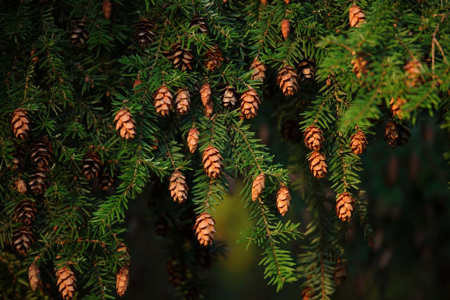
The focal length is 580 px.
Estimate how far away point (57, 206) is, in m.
0.394
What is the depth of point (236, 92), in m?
0.389
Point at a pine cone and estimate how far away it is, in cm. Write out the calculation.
Location: (204, 229)
Edges: (204, 212), (205, 245)
Apparent size = √((205 - 204)² + (245 - 212)²) = 33 px
Physical size ≈ 2.2 cm
Depth = focal length × physical size / apparent size = 580 × 2.2 / 33 = 38.7 cm
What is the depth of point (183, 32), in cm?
38.8
